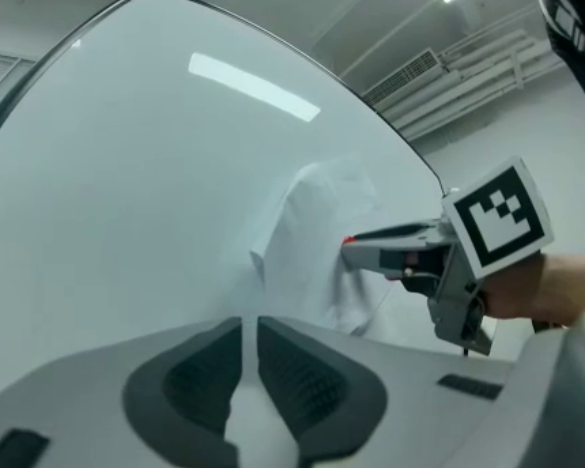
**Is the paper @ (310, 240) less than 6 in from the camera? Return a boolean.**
false

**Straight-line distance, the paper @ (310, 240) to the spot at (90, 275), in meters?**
It's about 0.196 m.

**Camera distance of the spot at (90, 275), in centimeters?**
It's 9.2 cm away.

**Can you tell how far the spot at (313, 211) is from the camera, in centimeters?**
Its depth is about 23.1 cm.

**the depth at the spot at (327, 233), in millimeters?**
Approximately 245 mm.

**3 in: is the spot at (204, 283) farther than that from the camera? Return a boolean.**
true

